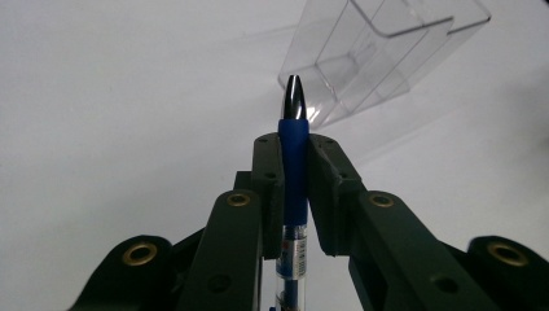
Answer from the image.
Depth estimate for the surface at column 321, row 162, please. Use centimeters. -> The camera is 8.0 centimeters from the surface at column 321, row 162.
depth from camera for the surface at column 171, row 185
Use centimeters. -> It's 18.7 centimeters away.
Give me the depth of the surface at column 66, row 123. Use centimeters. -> I'd estimate 18.7 centimeters.
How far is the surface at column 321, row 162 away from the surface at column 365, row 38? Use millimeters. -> I'd say 109 millimeters.
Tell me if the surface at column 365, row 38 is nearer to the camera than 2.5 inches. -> no
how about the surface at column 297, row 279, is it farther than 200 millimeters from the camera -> no
